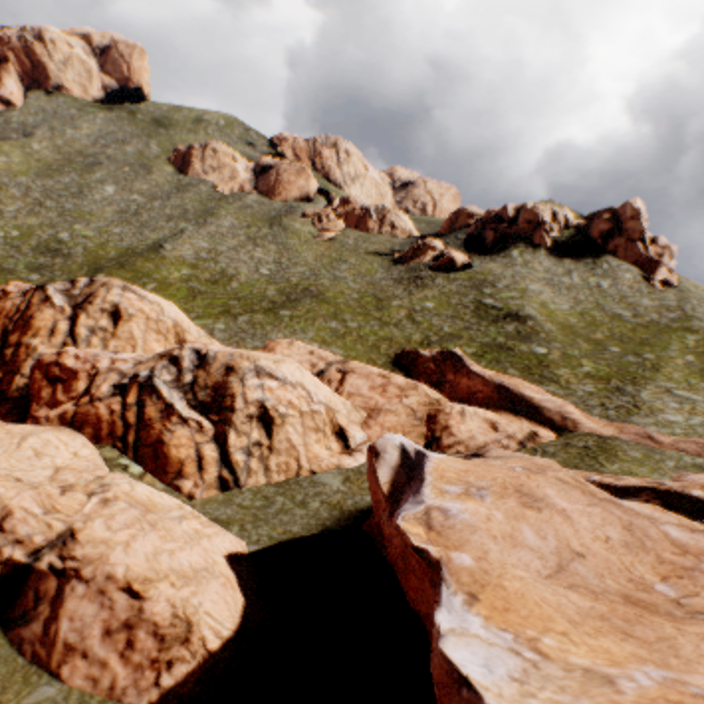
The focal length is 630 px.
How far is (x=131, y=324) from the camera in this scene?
144 feet

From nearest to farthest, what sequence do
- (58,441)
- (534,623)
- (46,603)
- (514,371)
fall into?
1. (534,623)
2. (46,603)
3. (58,441)
4. (514,371)

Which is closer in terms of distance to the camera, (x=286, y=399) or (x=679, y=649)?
(x=679, y=649)

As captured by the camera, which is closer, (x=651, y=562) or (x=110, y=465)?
(x=651, y=562)

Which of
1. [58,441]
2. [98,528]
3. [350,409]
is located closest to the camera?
[98,528]

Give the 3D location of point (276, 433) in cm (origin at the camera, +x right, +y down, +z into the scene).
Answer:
(-411, 452, 3368)

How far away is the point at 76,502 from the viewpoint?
951 inches

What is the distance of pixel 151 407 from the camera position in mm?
32579

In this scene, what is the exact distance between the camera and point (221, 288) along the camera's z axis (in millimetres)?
67714

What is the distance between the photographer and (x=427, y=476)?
70.2 ft

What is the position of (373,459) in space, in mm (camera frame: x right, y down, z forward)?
(802, 4234, 24150)

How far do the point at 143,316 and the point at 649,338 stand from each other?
4305 cm

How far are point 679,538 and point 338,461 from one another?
1907 centimetres

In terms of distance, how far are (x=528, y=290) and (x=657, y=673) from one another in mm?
59210

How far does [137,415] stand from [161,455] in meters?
2.72

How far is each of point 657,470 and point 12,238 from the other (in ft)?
237

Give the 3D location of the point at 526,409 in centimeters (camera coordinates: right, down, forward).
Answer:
(1102, 390, 4077)

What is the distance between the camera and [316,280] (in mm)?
72507

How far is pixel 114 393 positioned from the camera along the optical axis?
33710 mm

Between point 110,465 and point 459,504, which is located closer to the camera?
point 459,504

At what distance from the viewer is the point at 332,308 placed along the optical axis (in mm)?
63322

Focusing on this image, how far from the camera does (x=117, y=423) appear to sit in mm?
32776
